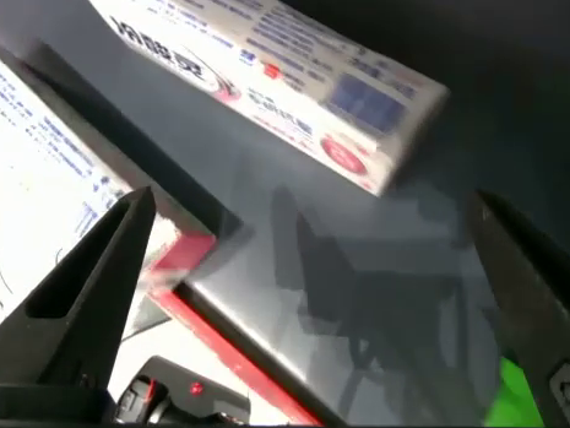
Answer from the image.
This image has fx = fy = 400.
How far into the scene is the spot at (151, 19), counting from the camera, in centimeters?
20.5 centimeters
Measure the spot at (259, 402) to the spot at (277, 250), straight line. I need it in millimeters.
84 millimeters
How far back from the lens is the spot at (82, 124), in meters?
0.235 meters
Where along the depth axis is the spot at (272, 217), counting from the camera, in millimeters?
239 millimeters
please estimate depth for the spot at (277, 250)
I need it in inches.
9.3 inches
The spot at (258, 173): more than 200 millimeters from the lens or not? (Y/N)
Y
